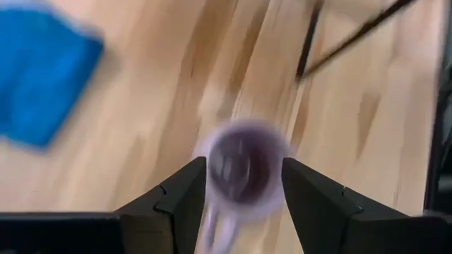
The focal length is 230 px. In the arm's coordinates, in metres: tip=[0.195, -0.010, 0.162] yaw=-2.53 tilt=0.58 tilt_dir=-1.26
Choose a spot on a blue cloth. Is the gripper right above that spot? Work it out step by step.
Blue cloth: at (49, 55)
Where the gripper would land: (208, 173)
Gap right in the image ~ -0.185 m
Gap up in the image ~ 0.131 m
Image right, in the arm's axes = (cos(yaw), sin(yaw)) = (cos(-2.53), sin(-2.53)) = (-0.819, -0.574)
Image up, in the arm's axes = (-sin(yaw), cos(yaw)) = (0.574, -0.819)
Move = gap right * image right + gap up * image up = -0.185 * (-0.819, -0.574) + 0.131 * (0.574, -0.819) = (0.227, -0.001) m
New position = tip + move = (0.195, -0.010) + (0.227, -0.001) = (0.422, -0.011) m
Length of the move = sqrt(0.227**2 + (-0.001)**2) = 0.227 m
Lined up (within 0.02 m)? 0.227 >= 0.02, so no
